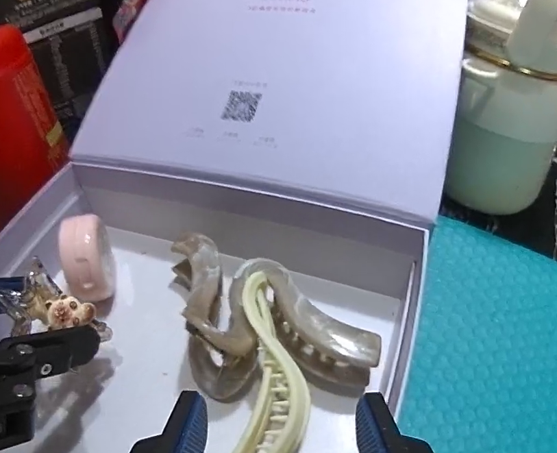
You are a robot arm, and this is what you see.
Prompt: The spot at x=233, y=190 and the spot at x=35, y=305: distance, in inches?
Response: 4.5 in

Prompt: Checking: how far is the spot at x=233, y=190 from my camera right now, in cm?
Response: Close to 22.0 cm.

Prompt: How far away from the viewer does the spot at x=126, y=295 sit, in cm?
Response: Its depth is about 23.9 cm.

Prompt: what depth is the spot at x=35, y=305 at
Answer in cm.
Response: 17.0 cm from the camera.

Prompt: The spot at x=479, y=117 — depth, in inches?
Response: 9.3 in.

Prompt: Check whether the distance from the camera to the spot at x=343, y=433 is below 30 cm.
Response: Yes

